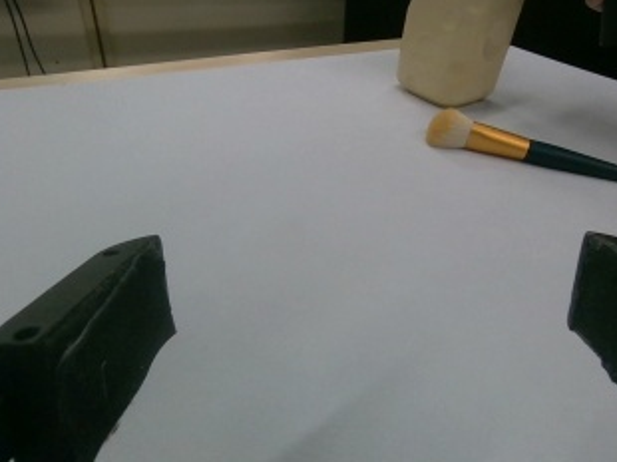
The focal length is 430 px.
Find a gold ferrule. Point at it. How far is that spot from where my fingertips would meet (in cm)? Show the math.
Where the fingertips would meet: at (363, 252), depth: about 11.4 cm
Gold ferrule: at (492, 140), depth: about 33.4 cm
Ahead = object depth - fingertip depth = 33.4 - 11.4 = 22.0 cm
Right of the fingertips: about 11.9 cm
Down from the fingertips: about -7.2 cm
Distance = sqrt(ahead^2 + right^2 + down^2) = sqrt(22.0^2 + 11.9^2 + (-7.2)^2) = 26.0 cm
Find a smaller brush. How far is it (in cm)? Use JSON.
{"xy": [454, 132], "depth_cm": 33.4}
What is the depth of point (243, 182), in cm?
27.5
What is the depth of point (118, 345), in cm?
7.4
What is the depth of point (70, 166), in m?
0.27
